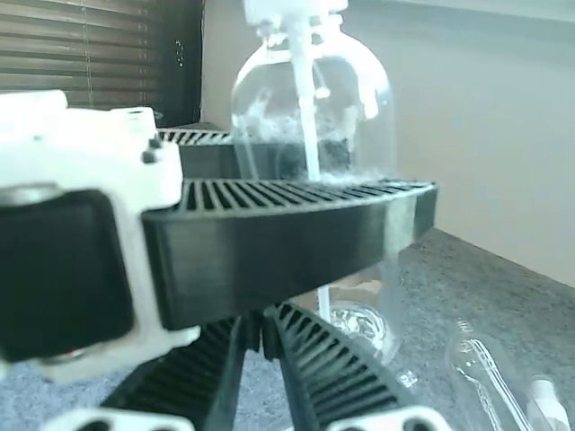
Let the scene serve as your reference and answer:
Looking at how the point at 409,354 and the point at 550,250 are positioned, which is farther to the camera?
the point at 550,250

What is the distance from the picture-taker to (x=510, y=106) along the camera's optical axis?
1.329 ft

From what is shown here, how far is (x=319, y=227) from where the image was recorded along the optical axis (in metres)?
0.08

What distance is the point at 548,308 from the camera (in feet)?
1.22

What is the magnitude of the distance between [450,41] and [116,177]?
0.45 m

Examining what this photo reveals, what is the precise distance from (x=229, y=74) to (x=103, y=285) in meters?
0.64

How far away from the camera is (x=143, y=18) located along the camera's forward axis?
0.63 m

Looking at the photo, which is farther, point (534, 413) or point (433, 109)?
point (433, 109)

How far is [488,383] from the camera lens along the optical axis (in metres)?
0.28

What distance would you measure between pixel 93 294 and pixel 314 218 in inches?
1.57

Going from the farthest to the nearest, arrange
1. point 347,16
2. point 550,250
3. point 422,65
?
point 347,16
point 422,65
point 550,250

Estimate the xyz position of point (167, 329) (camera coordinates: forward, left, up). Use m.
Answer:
(0.071, 0.023, -0.020)

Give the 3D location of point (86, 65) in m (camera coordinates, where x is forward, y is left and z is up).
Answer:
(0.585, 0.303, 0.216)

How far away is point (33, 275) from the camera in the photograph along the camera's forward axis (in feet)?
0.21

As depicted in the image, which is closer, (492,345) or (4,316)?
(4,316)

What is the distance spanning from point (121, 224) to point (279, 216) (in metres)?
0.03

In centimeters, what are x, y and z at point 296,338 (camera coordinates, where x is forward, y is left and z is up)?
(10.0, 0.0, -3.0)

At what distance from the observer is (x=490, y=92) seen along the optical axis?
1.358 feet

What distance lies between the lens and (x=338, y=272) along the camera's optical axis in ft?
0.26

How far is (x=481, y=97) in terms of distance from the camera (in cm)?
42.1

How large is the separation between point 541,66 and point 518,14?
2.07 inches

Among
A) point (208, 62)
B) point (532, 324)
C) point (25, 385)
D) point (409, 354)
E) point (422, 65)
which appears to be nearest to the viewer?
point (25, 385)

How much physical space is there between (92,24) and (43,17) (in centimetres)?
6.4
